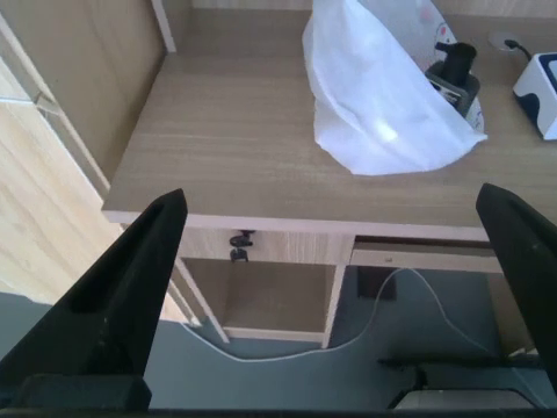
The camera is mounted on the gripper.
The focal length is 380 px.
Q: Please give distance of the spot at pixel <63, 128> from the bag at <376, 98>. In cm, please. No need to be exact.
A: approx. 37 cm
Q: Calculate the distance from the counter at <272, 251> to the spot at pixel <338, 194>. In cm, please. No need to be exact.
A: approx. 13 cm
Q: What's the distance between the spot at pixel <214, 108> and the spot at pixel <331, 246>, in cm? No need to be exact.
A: approx. 26 cm
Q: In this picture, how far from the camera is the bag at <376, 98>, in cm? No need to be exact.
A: approx. 44 cm
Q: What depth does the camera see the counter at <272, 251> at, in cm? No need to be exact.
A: approx. 54 cm
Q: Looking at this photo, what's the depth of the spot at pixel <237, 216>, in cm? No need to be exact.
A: approx. 45 cm
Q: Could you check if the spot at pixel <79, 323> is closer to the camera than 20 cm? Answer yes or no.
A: yes
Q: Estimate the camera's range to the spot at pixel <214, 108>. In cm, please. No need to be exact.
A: approx. 56 cm
